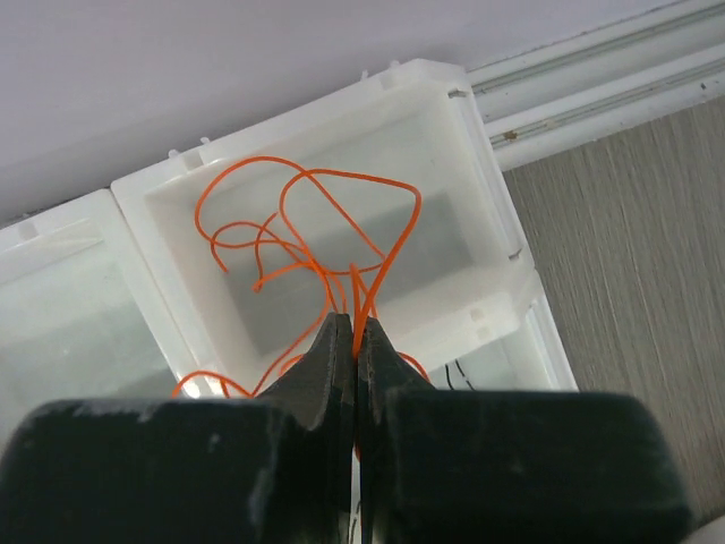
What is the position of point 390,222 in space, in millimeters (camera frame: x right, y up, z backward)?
(16, 32, -272)

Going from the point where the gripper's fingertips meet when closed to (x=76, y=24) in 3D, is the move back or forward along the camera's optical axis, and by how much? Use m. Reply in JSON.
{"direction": "back", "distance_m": 0.041}

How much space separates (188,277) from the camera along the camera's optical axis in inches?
7.68

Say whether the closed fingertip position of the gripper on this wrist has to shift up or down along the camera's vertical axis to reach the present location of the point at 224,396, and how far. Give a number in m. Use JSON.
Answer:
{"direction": "down", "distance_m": 0.035}

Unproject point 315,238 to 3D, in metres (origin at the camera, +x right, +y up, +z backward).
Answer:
(-0.029, 0.022, -0.268)

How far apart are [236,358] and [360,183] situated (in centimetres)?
12.4

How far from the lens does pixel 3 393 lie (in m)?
0.26

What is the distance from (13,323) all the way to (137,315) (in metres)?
0.07

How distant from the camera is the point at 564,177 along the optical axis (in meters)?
0.29

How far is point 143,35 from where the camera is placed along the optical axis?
124mm

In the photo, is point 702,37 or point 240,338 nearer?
point 240,338

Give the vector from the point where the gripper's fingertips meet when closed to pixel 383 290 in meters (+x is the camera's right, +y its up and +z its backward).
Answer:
(0.016, 0.008, -0.127)

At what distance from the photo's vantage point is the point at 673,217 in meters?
0.30

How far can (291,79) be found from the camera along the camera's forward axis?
198mm

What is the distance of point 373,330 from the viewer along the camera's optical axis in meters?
0.13

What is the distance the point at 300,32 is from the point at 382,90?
0.159 ft

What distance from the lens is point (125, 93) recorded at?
15.7 centimetres

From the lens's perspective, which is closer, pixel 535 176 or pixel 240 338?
pixel 240 338

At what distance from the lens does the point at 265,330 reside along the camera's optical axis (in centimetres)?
27.0

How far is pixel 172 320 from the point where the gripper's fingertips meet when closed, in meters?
0.09

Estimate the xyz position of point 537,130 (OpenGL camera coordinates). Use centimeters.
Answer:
(11.3, 9.4, -28.9)

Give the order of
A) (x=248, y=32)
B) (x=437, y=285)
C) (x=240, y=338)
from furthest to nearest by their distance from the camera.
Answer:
(x=437, y=285), (x=240, y=338), (x=248, y=32)

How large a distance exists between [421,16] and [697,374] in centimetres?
31.0

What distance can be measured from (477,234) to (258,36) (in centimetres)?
15.7

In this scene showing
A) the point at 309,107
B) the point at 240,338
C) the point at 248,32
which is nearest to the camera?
the point at 248,32

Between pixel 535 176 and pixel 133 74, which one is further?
pixel 535 176

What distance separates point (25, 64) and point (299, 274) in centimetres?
17.0
